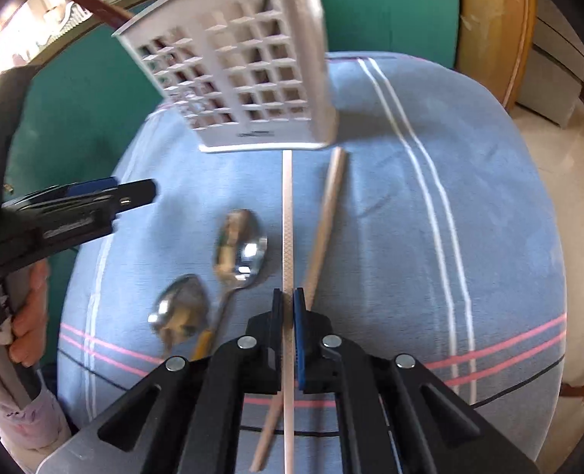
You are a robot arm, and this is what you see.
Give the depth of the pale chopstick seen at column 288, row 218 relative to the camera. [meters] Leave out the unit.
0.141
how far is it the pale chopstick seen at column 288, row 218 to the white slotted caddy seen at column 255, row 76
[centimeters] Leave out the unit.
10.2
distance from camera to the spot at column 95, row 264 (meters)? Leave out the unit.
0.196
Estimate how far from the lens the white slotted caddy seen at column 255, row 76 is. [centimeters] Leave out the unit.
13.4
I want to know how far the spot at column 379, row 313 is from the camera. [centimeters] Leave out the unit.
12.9
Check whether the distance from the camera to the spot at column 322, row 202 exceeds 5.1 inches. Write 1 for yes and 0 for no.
1
